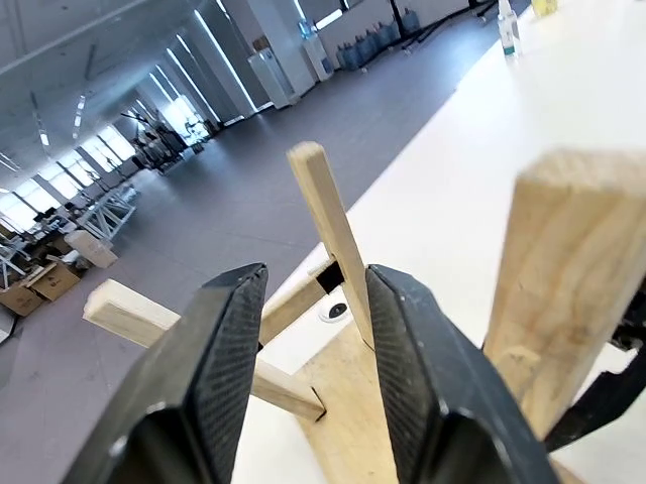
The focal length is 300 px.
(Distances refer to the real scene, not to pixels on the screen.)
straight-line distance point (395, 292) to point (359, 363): 28.8 cm
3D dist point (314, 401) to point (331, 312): 14.2 cm
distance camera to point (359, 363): 33.9 cm
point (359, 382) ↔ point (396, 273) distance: 27.0 cm
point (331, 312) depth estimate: 42.4 cm
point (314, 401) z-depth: 30.0 cm
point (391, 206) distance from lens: 54.7 cm
